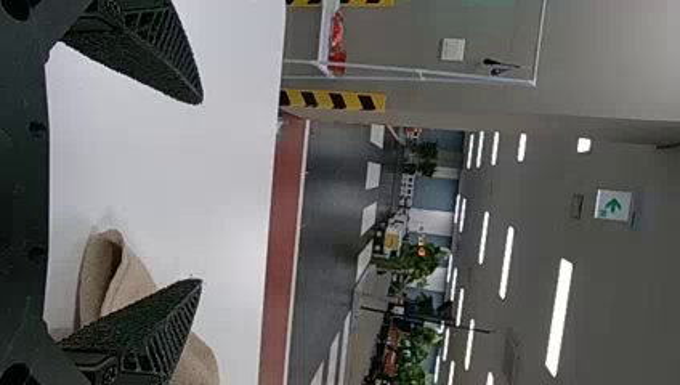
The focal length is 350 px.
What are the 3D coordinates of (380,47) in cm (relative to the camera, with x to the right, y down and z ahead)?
(25.2, -89.1, 214.5)

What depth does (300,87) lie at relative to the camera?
2244mm

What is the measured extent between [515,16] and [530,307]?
13.517ft

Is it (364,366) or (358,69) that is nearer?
(358,69)

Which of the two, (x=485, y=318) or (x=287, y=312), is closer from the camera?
(x=287, y=312)

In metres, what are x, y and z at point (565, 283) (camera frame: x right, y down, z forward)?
(2.413, 0.987, 3.689)

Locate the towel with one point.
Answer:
(105, 273)

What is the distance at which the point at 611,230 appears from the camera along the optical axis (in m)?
2.961

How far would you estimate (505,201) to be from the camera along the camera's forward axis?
667.8cm

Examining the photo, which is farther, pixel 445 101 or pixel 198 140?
pixel 445 101

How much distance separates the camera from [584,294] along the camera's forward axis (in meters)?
3.295

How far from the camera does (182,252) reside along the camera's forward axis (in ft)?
1.396

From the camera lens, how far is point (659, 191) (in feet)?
7.933

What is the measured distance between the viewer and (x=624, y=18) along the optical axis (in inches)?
71.66

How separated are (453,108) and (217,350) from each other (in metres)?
1.906

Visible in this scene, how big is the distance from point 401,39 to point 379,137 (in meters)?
5.651

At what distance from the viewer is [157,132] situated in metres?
0.366

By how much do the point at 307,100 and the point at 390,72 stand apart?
1.836 feet
